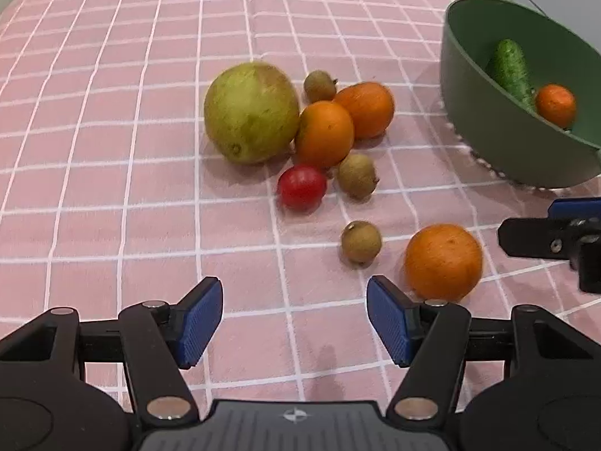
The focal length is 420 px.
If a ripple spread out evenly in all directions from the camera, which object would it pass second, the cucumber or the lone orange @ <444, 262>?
the cucumber
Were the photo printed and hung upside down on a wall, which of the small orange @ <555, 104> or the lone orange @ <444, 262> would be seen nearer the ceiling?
the lone orange
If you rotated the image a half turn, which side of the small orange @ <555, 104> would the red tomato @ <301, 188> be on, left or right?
right
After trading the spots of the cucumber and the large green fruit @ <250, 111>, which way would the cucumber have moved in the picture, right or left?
left
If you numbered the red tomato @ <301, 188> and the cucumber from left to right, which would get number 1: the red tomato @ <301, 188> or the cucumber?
the red tomato
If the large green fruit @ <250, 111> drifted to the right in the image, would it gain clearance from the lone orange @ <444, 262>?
no
